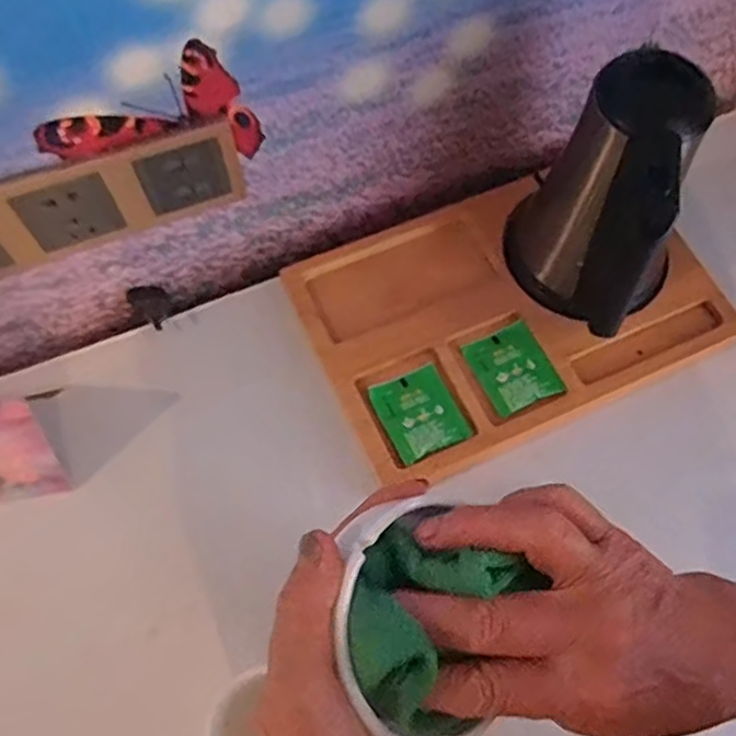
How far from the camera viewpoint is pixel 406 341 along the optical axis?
59.1cm

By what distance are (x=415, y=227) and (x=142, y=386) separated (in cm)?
27.2

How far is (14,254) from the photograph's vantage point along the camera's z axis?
20.14 inches

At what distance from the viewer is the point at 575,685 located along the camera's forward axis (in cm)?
24.5

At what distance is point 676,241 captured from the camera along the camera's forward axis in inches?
24.40

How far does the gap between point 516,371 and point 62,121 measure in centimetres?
36.1

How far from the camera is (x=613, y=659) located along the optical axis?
24.9 centimetres

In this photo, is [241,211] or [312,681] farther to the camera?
[241,211]

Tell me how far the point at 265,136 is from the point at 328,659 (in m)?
0.393

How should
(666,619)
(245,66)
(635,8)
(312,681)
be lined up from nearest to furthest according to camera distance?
(312,681)
(666,619)
(245,66)
(635,8)

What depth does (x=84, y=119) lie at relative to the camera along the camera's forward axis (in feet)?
1.506

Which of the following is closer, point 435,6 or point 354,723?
point 354,723

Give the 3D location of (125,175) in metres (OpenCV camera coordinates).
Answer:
(-0.160, -0.127, 0.498)

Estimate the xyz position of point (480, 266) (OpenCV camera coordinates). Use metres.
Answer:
(0.099, -0.087, 0.622)

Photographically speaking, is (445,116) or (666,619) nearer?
(666,619)

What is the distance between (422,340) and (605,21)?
28.4 centimetres

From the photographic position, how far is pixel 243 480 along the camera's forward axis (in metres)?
0.579

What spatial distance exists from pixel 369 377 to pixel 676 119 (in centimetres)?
28.6

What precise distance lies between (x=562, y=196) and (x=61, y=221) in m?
0.368

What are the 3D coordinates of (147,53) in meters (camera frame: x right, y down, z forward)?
(-0.127, -0.182, 0.438)

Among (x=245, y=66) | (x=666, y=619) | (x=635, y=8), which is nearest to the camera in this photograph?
(x=666, y=619)

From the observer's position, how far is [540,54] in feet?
1.860

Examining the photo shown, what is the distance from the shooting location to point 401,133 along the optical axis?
0.581m
